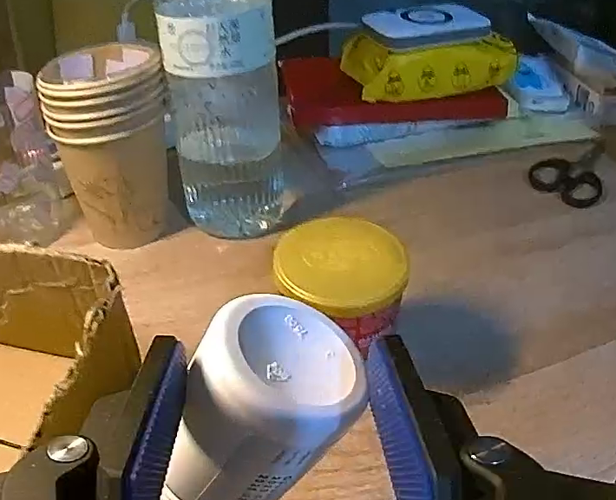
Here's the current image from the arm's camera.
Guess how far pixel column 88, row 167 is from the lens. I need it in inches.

~10.8 inches

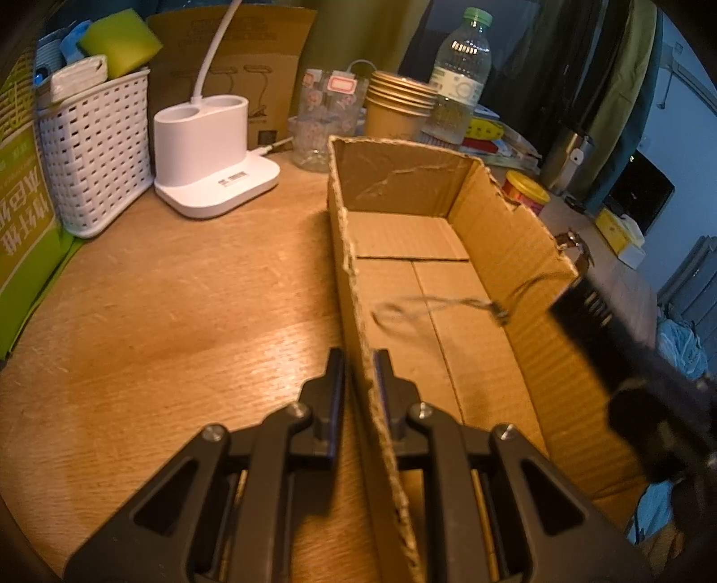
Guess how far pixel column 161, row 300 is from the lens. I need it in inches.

~5.2 inches

